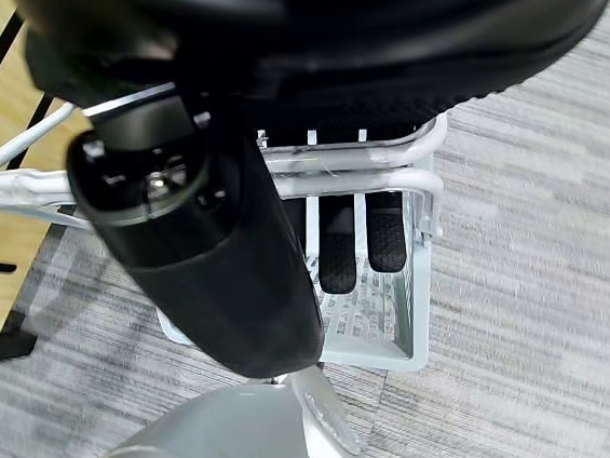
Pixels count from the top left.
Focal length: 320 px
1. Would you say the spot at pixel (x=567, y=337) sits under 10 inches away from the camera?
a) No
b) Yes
a)
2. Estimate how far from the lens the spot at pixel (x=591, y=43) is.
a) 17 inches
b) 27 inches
b)
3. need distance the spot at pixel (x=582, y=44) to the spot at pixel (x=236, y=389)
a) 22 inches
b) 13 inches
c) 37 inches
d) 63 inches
c)
